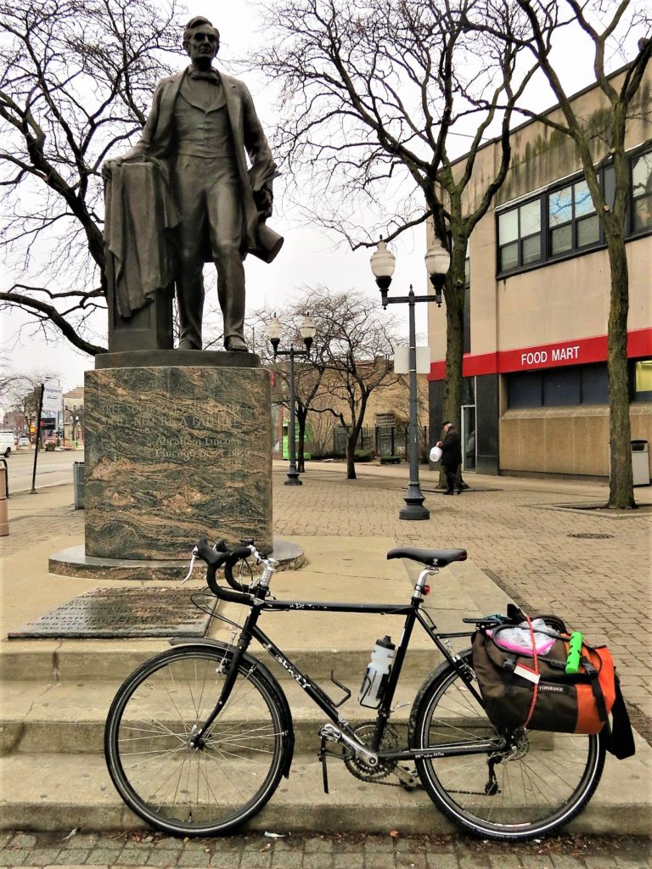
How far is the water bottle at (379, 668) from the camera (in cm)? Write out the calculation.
Endpoints: (389, 636), (366, 707)
Real size ≈ 31.5 cm
Apparent size = √((389 - 366)² + (707 - 636)²) = 75 px
Focal length ≈ 700 px
Distance from the camera = focal length × real size / apparent size = 700 × 31.5 / 75 = 294.0 cm
